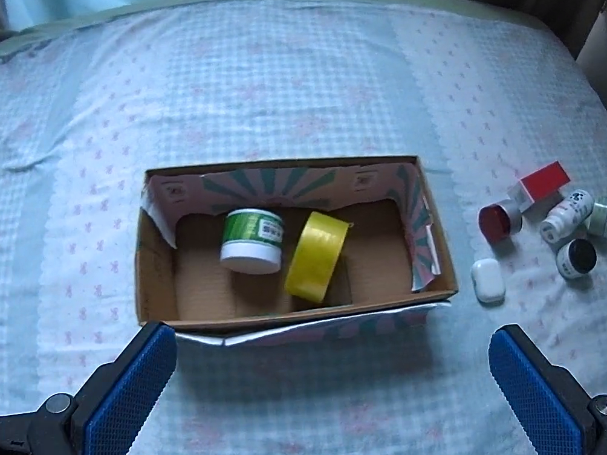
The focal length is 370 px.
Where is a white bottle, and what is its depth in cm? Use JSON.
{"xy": [574, 208], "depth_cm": 47.5}
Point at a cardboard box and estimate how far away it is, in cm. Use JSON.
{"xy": [393, 271], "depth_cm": 44.8}
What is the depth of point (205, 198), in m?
0.414
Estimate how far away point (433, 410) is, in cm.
38.0
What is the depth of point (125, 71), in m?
0.537
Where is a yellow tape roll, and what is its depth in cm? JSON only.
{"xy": [322, 238], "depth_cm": 36.4}
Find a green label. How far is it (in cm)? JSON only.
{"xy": [259, 228], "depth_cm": 38.6}
